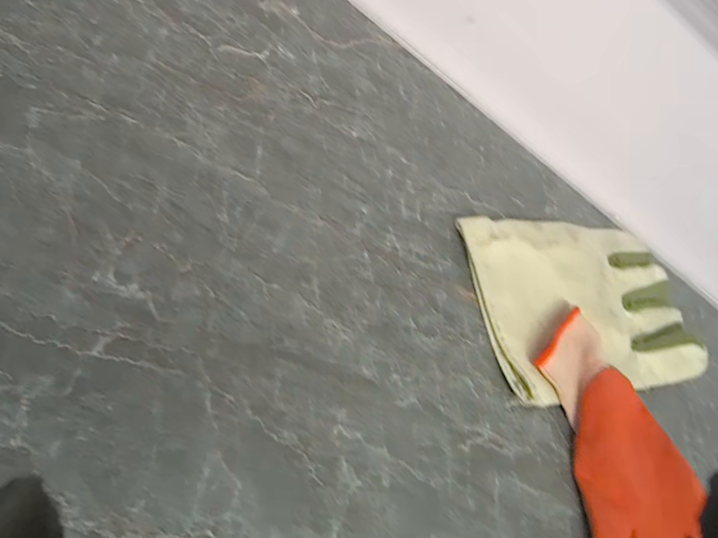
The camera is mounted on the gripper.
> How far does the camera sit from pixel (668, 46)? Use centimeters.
53.0cm
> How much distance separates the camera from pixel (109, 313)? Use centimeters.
30.4cm
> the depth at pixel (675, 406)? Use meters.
0.547m
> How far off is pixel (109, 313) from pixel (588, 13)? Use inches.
17.3in
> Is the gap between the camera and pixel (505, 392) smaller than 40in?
yes
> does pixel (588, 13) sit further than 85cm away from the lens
no
